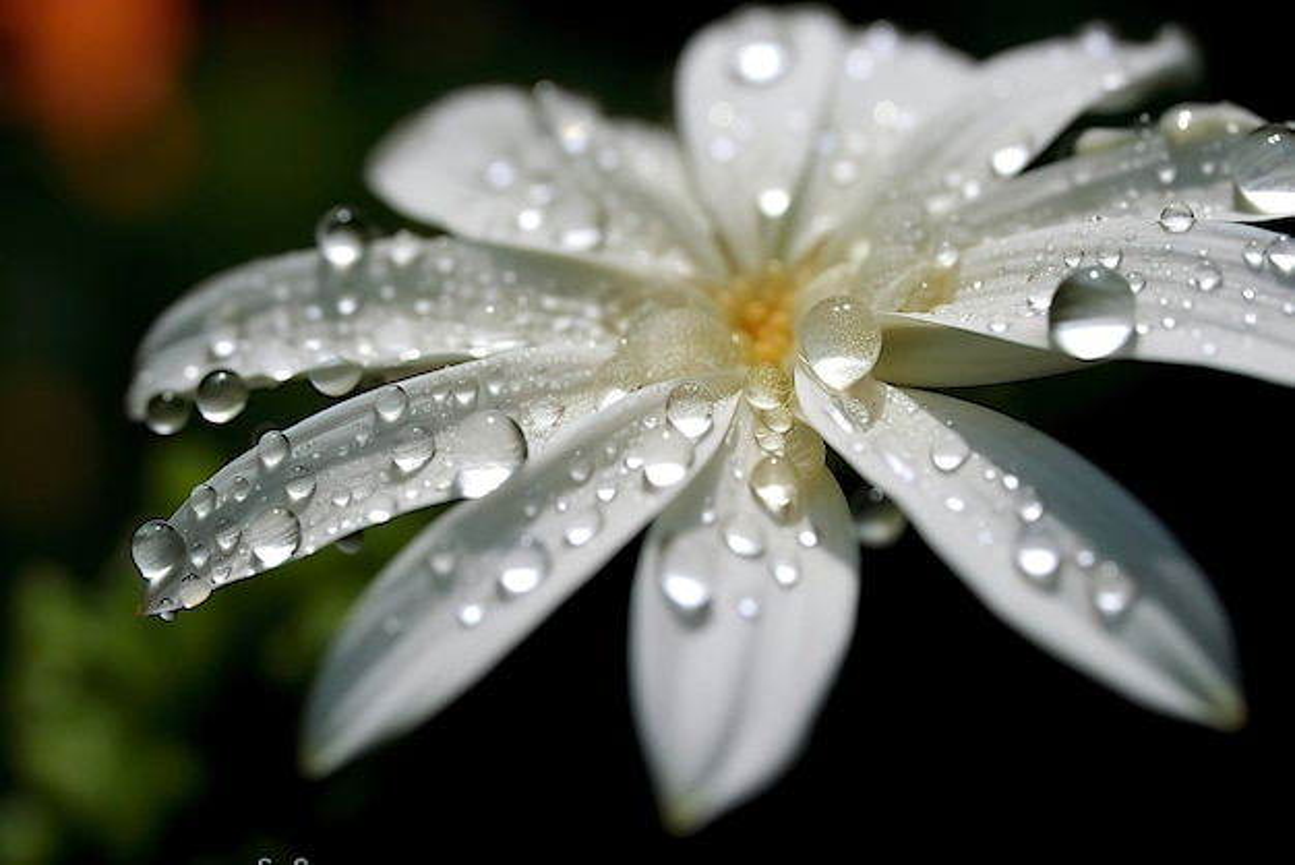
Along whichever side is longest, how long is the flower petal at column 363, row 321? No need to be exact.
0.03 meters
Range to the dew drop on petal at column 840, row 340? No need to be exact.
0.11 meters
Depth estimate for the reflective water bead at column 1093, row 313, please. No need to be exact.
0.10 meters
